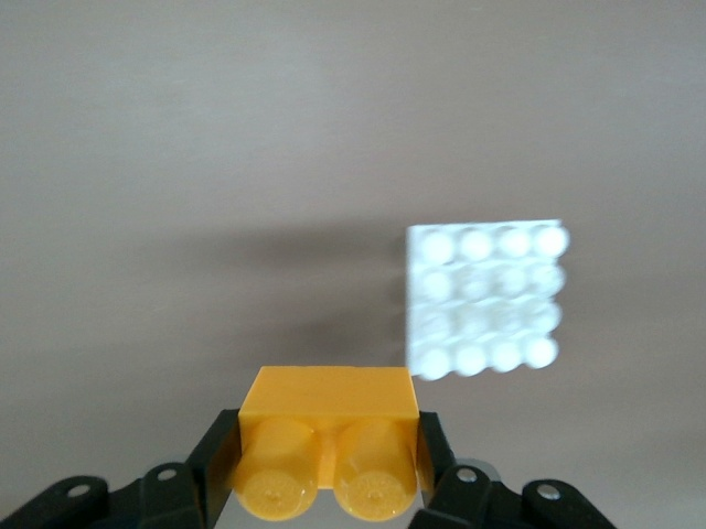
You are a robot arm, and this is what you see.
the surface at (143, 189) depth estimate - 30 centimeters
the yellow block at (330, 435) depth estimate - 14 centimeters
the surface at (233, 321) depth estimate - 33 centimeters
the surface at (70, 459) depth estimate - 34 centimeters
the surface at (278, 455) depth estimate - 12 centimeters
